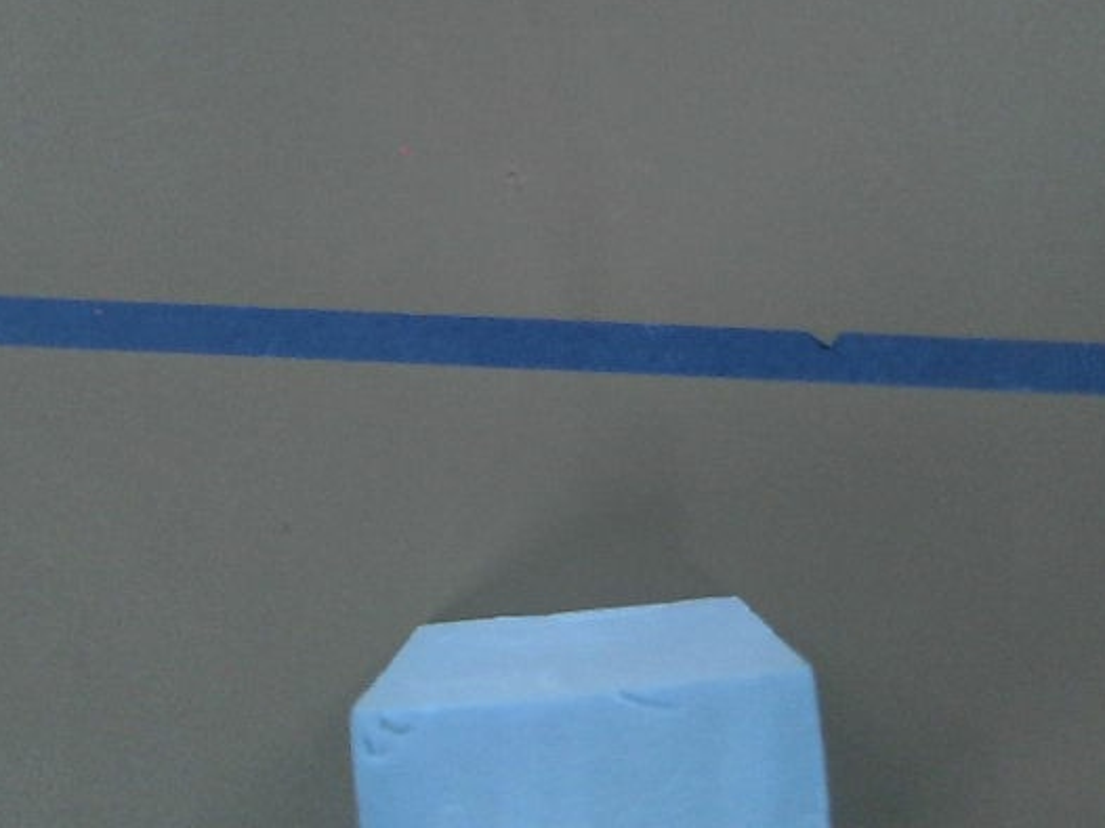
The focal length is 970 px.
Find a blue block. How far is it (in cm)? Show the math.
Position in the image: (660, 713)
Opposite edges: (351, 713), (816, 713)
Size in pixels = 816 - 351 = 465 px
True size ≈ 6.2 cm
Depth = focal length · true size / size in pixels = 970 · 6.2 / 465 = 12.9 cm
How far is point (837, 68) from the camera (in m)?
0.20
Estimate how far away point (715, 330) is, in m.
0.19
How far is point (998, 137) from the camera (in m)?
0.19
